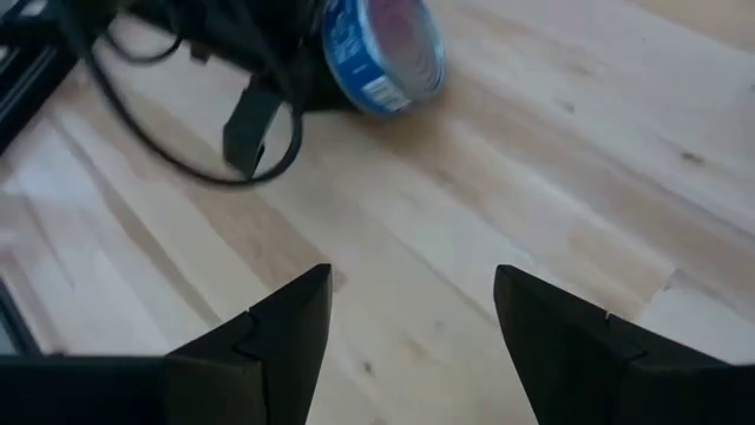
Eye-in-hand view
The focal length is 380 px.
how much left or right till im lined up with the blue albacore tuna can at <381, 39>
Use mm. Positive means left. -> 10
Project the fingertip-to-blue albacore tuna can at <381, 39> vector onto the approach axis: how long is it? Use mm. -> 154
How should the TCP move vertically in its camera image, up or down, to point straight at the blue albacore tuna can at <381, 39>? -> up
